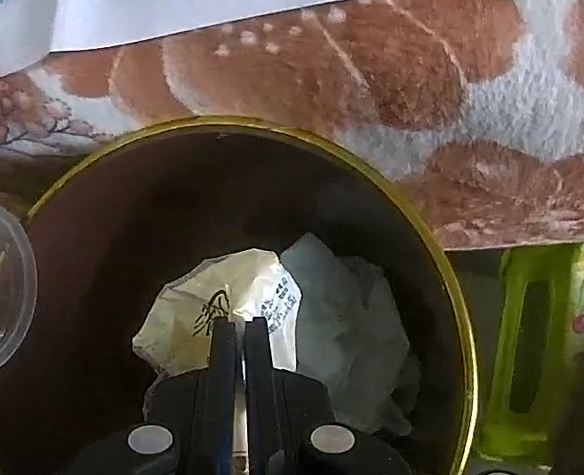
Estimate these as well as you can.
how far point (155, 2) from point (372, 13)
I need it in cm.
Approx. 8.9 cm
Find the real distance, not the image one, between point (483, 325) and point (224, 131). I need it in cm.
Approx. 50.3 cm
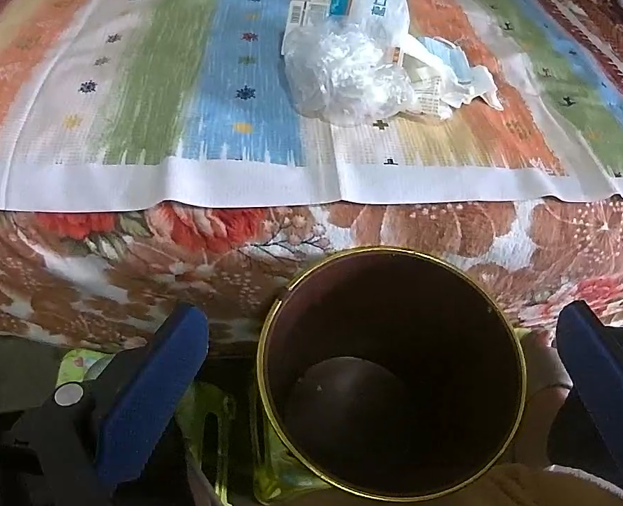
how far point (84, 151) from point (70, 218)
I need it in cm.
Approx. 6.6 cm
Find the real distance, not the image one, between point (511, 1) and point (158, 277). I need it in cm.
Approx. 89.3 cm
